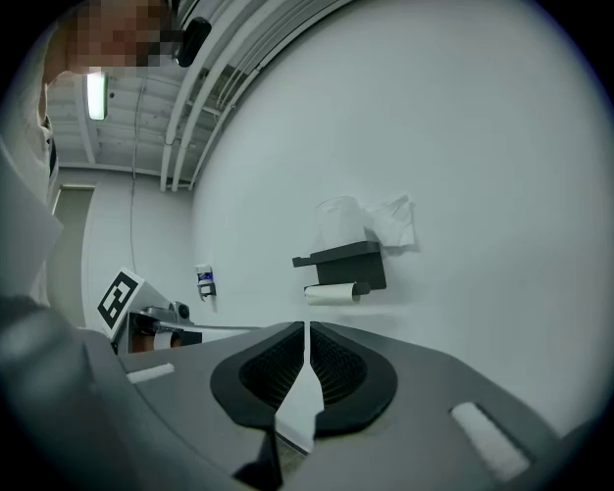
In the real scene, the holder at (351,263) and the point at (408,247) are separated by 125 mm, point to point.
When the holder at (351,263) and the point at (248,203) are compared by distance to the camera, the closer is the holder at (351,263).
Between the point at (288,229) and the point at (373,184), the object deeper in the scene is the point at (288,229).
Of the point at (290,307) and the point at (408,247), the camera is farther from the point at (290,307).
